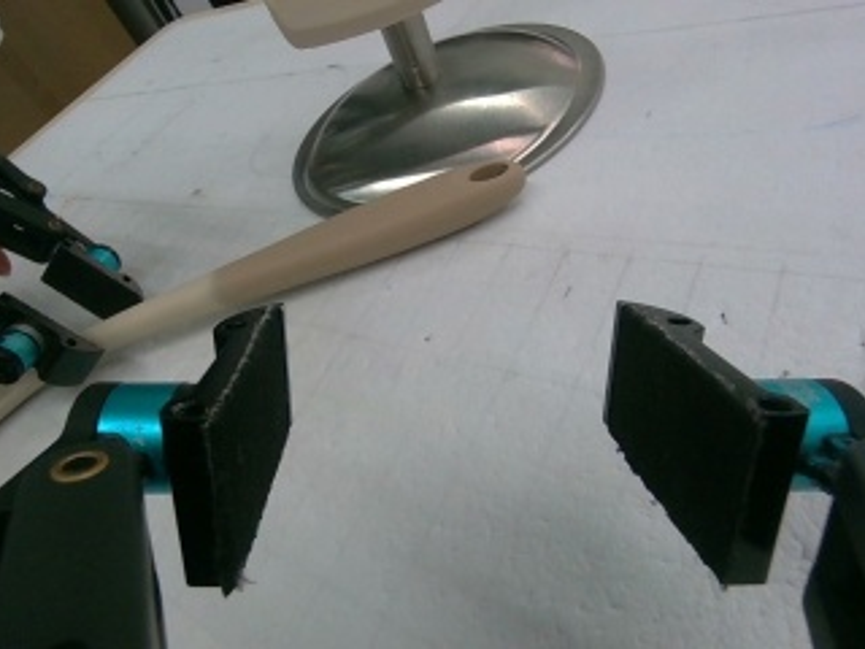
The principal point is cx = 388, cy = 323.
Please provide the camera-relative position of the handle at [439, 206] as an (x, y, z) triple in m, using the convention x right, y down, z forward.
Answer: [0.017, -0.040, 0.203]
